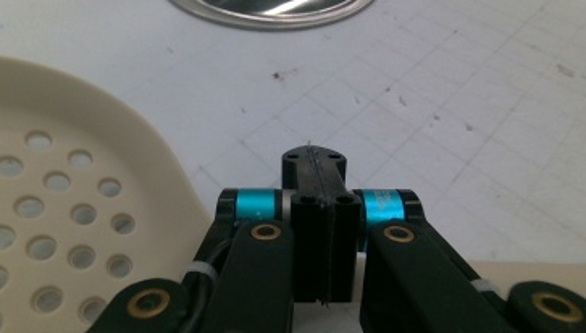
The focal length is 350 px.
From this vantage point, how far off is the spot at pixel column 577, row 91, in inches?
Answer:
6.9 inches
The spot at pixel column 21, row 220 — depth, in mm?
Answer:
87 millimetres
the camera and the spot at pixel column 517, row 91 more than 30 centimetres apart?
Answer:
no
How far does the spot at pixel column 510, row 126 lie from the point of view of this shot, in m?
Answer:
0.158 metres
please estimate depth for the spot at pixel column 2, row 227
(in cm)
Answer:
8.7 centimetres
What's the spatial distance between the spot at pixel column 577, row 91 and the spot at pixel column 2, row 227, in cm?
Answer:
23.6 centimetres
